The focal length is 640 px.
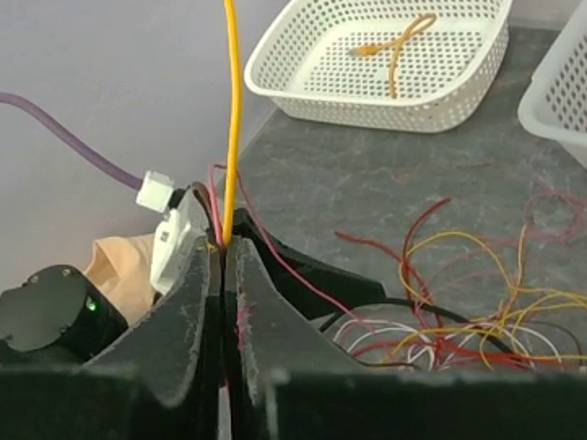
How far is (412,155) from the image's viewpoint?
31.48 inches

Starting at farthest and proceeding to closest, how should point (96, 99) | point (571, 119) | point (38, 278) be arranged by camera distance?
1. point (96, 99)
2. point (571, 119)
3. point (38, 278)

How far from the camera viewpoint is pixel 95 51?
32.09 inches

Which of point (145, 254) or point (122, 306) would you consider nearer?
point (122, 306)

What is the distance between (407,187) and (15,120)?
0.495m

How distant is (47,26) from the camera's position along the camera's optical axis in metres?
0.761

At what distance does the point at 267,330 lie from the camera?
0.300 ft

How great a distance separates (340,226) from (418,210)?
0.096 meters

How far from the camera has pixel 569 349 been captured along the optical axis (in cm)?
59.3

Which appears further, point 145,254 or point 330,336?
point 145,254

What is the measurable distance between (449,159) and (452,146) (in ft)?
0.067

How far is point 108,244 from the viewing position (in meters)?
0.872

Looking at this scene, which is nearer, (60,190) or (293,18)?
(60,190)

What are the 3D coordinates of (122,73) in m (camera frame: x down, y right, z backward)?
(-0.203, -0.237, -0.853)

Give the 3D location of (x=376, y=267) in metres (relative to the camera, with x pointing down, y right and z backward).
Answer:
(0.051, 0.091, -0.733)

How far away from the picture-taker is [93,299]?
14.19 inches

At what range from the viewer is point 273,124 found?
0.960 meters

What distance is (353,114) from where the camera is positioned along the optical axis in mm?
826

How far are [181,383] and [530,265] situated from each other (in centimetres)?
63.4

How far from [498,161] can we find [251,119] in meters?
0.407

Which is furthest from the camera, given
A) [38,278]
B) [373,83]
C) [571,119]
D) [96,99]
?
[373,83]

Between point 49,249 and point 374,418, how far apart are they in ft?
2.954

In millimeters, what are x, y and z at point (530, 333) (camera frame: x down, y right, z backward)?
(103, 216, -615)
